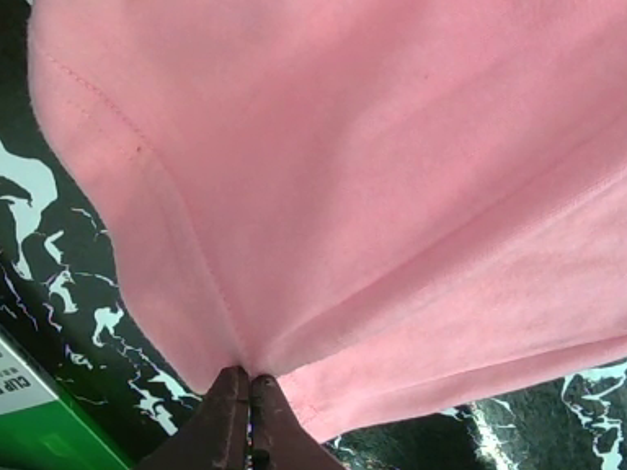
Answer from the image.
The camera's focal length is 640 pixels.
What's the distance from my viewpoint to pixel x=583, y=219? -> 19.4 cm
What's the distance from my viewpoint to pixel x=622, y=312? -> 21.3 cm
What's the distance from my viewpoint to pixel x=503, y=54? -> 17.1 cm
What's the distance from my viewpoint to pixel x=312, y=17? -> 16.3 cm
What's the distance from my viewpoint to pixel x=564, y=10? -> 16.6 cm
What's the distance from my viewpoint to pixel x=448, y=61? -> 17.0 cm
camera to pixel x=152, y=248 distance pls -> 19.0 cm
